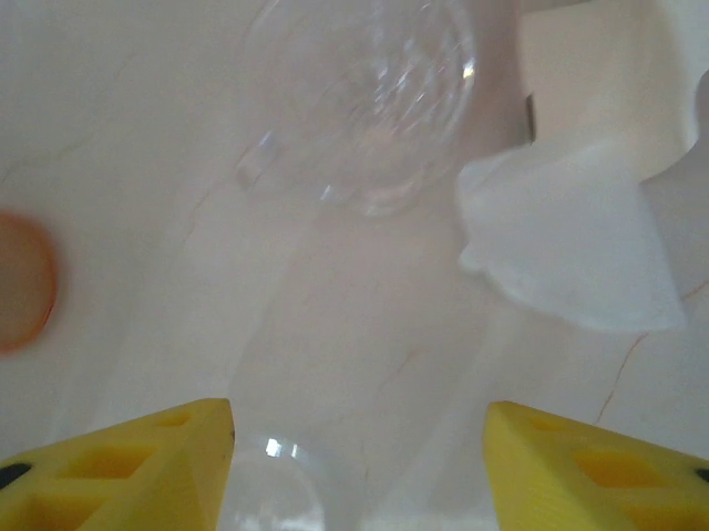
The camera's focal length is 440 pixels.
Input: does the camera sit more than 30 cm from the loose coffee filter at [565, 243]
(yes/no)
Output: no
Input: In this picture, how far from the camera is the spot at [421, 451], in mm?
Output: approx. 249 mm
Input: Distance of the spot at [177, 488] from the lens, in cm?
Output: approx. 6.7 cm
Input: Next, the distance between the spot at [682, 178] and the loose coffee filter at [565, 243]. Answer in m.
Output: approx. 0.068 m
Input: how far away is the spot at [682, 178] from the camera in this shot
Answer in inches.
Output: approx. 9.0 in
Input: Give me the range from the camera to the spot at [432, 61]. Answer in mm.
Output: approx. 259 mm
